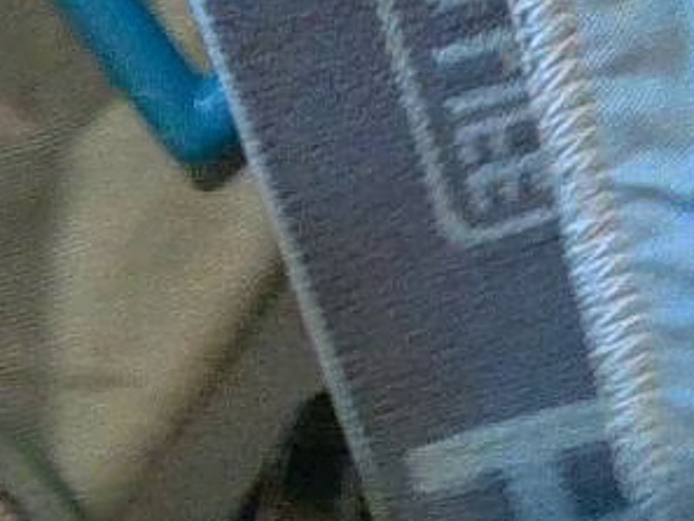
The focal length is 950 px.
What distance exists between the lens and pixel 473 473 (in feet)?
0.249

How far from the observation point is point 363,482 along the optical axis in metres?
0.078

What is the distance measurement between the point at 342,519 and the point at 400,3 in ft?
0.138

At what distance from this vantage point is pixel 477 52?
71 mm

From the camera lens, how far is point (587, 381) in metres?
0.076

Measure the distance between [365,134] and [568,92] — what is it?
1.6 centimetres

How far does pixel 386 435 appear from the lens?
7.5 centimetres

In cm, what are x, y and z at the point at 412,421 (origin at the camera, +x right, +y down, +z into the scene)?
(0.5, 1.3, 7.5)

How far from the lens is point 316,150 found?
71 millimetres

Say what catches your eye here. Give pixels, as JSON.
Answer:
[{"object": "lettered band", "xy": [487, 414]}]

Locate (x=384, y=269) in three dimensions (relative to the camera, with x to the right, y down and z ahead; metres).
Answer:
(0.003, 0.001, 0.072)

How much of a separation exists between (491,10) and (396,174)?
0.047 ft

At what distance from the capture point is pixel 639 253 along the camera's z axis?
72 mm

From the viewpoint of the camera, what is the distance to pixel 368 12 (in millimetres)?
70
